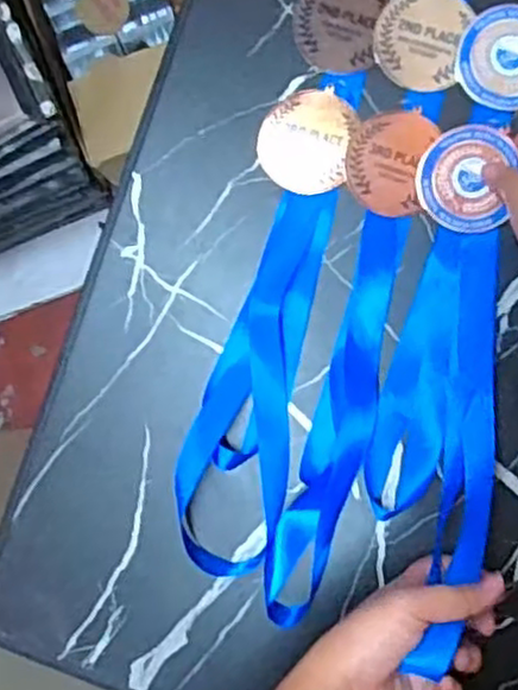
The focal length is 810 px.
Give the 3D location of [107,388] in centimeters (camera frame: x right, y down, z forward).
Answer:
(-11.3, 3.3, 61.0)

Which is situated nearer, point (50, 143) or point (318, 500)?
point (318, 500)

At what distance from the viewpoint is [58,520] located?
1.998 ft

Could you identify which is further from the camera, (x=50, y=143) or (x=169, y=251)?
(x=50, y=143)

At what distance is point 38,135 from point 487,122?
0.70 metres

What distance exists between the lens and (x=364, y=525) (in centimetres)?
58.4

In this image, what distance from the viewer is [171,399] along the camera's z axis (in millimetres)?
611

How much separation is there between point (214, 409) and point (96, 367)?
0.10 meters

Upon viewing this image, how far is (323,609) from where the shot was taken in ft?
1.92

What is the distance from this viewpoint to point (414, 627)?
1.568 feet

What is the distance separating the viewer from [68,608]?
0.61m

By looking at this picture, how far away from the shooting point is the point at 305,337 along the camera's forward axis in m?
0.59

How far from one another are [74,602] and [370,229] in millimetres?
352

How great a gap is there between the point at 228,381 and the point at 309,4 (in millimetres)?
288

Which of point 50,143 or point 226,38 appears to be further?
point 50,143

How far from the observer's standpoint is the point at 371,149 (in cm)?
58.7

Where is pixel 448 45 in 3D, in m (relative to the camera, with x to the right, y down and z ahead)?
(0.139, -0.219, 0.587)

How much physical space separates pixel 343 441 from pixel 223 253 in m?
0.17

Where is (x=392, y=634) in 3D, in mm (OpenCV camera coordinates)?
(78, 168, 475)

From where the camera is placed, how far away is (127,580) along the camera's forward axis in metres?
0.61
